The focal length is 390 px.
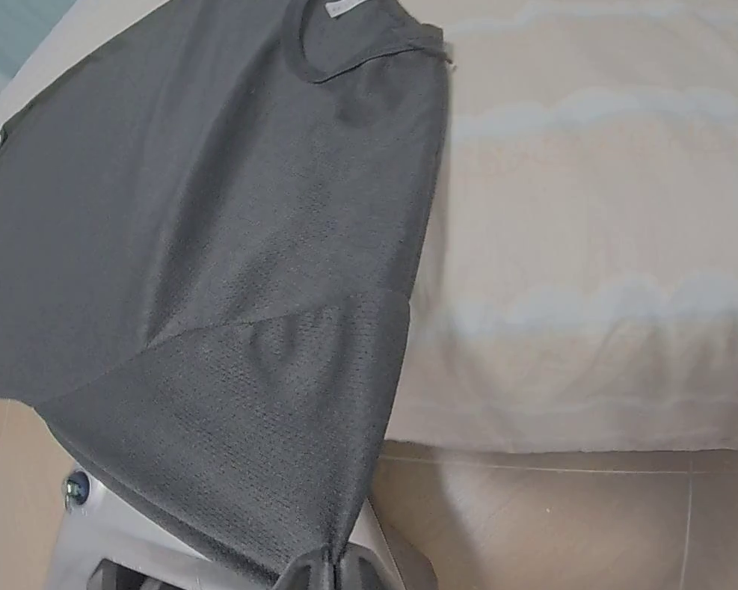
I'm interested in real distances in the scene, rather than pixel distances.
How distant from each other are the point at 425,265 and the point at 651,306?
0.077 m

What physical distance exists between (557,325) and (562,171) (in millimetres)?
53

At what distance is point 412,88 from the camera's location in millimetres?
164

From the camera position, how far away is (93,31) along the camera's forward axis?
488mm

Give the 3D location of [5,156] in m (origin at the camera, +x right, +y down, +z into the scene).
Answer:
(-0.460, -0.200, 0.368)

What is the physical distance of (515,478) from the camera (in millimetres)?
467

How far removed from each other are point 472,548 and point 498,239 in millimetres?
467

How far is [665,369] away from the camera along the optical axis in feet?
0.416

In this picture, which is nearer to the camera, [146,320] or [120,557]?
[146,320]

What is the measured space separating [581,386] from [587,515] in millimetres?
405

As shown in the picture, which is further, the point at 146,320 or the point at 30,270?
the point at 30,270

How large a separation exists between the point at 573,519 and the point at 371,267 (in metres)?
0.481

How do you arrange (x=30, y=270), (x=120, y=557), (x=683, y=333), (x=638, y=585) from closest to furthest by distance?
(x=683, y=333)
(x=30, y=270)
(x=120, y=557)
(x=638, y=585)

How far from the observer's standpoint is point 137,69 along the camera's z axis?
0.958 feet

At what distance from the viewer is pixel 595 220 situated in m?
0.120

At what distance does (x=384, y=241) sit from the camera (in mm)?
136

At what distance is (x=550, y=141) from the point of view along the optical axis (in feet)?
0.442

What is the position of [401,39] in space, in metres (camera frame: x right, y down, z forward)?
(0.019, -0.131, 0.184)

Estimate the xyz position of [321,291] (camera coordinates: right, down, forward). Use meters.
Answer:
(-0.017, -0.001, 0.137)

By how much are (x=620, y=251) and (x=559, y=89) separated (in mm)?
74

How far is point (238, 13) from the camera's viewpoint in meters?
0.255

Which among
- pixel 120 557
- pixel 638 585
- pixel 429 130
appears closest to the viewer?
pixel 429 130
